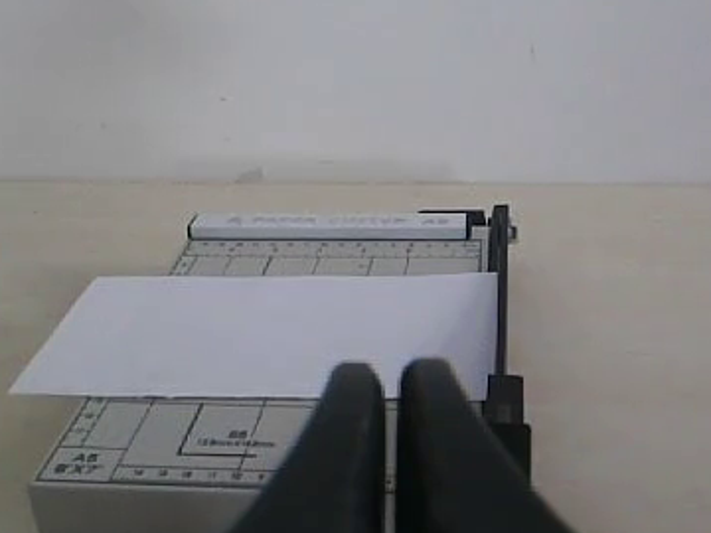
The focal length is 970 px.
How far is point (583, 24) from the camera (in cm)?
64.2
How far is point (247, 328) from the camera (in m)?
0.478
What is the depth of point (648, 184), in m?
0.687
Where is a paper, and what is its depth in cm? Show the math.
Location: (224, 338)
Opposite edges: (52, 335), (494, 335)
Size in the image = 494 - 52 = 442 px
Real size: about 21.8 cm
Distance = focal length * real size / size in the image = 970 * 21.8 / 442 = 47.8 cm
